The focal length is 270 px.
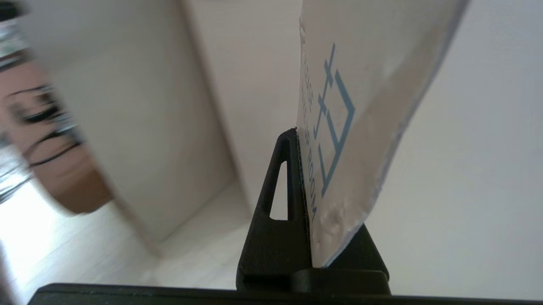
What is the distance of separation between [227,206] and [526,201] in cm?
91.5

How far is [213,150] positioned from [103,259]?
0.605m

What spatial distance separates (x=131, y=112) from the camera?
76.5 centimetres

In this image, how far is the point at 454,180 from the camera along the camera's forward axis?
36.9 cm

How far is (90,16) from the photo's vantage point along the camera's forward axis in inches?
22.61

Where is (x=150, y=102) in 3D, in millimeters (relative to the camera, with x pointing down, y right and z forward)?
(-147, -349, 796)

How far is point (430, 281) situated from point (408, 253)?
0.120 m

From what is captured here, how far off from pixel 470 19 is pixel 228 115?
36.7 centimetres

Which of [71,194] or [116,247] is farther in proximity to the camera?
[116,247]

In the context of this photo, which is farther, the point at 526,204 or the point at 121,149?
the point at 121,149

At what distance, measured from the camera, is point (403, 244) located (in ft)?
1.789

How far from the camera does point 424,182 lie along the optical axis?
0.399 m

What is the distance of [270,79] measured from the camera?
392 mm

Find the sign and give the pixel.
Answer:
[356, 127]

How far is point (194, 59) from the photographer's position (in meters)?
0.836

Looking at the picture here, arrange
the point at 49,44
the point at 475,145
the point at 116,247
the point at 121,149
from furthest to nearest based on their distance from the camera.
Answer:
the point at 116,247 > the point at 121,149 > the point at 49,44 > the point at 475,145

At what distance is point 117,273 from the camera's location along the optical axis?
39.56 inches

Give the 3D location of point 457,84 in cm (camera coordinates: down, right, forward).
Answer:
(-7.1, 19.4, 28.1)
